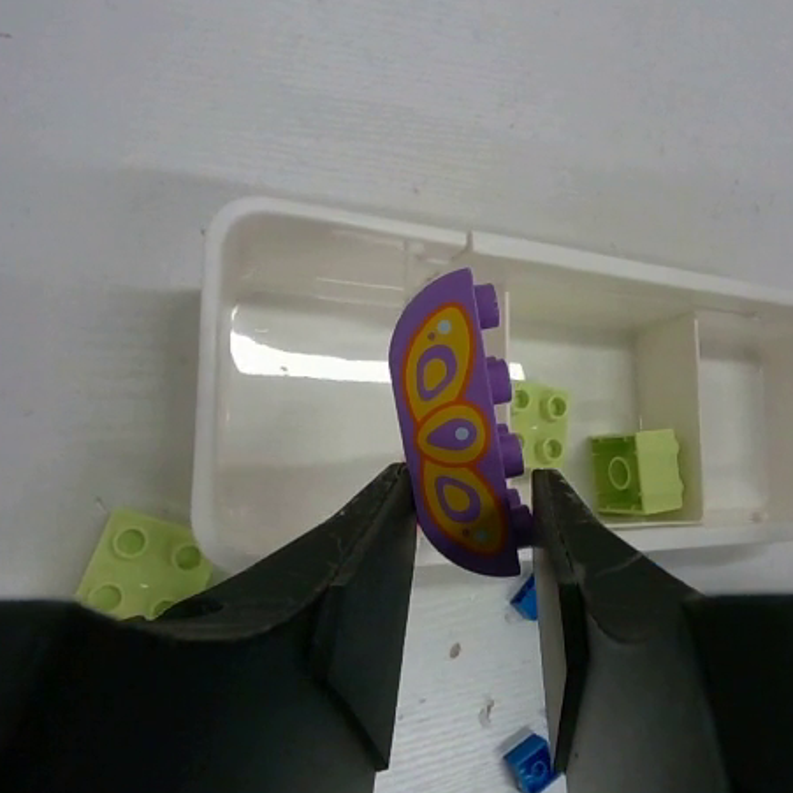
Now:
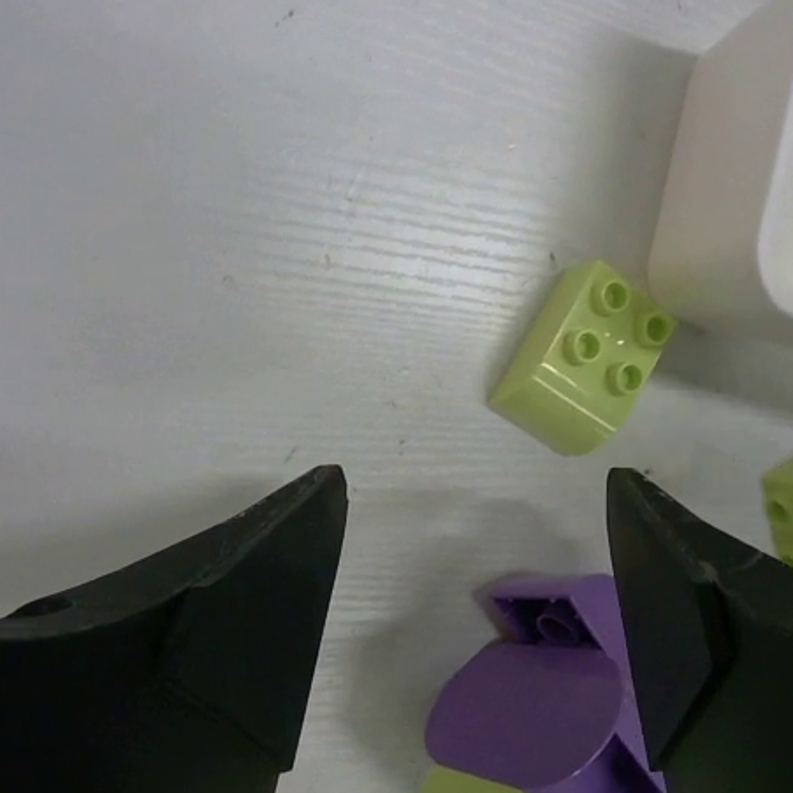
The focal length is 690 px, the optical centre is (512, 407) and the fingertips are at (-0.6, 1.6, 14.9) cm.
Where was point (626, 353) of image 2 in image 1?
[154, 592]
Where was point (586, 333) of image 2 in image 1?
[103, 586]
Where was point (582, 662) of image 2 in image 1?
out of view
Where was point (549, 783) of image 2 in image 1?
out of view
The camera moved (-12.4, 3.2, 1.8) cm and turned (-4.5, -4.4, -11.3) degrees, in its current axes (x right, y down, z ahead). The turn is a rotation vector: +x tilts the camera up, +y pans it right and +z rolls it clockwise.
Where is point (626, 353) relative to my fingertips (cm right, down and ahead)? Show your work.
Same point in image 1: (154, 592)
Lens distortion: small
Without the rotation = (154, 592) rotated by (4.5, 4.4, 11.3) degrees = (201, 465)
Disparity in x = 201 − 626 = -425 px
Pixels from centre = 201 − 512 = -311 px
Depth = (focal length × move right − pixels from centre × move ahead) ÷ disparity = (690 × (-12.4) − (-311) × 1.8) ÷ (-425) = (-8556 − (-559.8)) ÷ (-425) = -7996.2 ÷ (-425) = 18.8 cm
Right of the camera = (x − centre x) × depth ÷ focal length = (626 − 512) × 18.8 ÷ 690 = 3.1 cm
Down from the camera = (y − centre y) × depth ÷ focal length = (353 − 407) × 18.8 ÷ 690 = -1.5 cm
Offset = (right, down, depth) − fingertips = (3.1, -1.5, 18.8) − (-0.6, 1.6, 14.9) = (3.7, -3.1, 3.9) cm
Between the fingers? no
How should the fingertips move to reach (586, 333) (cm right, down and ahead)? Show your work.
Same point in image 1: (103, 586)
Lens distortion: small
Without the rotation = (103, 586) rotated by (4.5, 4.4, 11.3) degrees = (156, 450)
Disparity in x = 156 − 586 = -430 px
Pixels from centre = 156 − 512 = -356 px
Depth = (focal length × move right − pixels from centre × move ahead) ÷ disparity = (690 × (-12.4) − (-356) × 1.8) ÷ (-430) = (-8556 − (-640.8)) ÷ (-430) = -7915.2 ÷ (-430) = 18.4 cm
Right of the camera = (x − centre x) × depth ÷ focal length = (586 − 512) × 18.4 ÷ 690 = 2.0 cm
Down from the camera = (y − centre y) × depth ÷ focal length = (333 − 407) × 18.4 ÷ 690 = -2.0 cm
Offset = (right, down, depth) − fingertips = (2.0, -2.0, 18.4) − (-0.6, 1.6, 14.9) = (2.6, -3.6, 3.5) cm
Between the fingers? no
